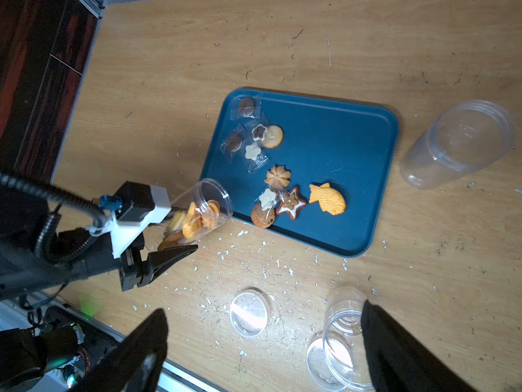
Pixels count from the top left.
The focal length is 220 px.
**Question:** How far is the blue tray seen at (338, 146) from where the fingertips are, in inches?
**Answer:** 12.3 inches.

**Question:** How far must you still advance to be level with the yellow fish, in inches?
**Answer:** 9.0 inches.

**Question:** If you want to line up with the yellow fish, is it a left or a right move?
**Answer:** Right.

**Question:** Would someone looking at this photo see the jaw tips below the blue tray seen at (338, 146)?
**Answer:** Yes.

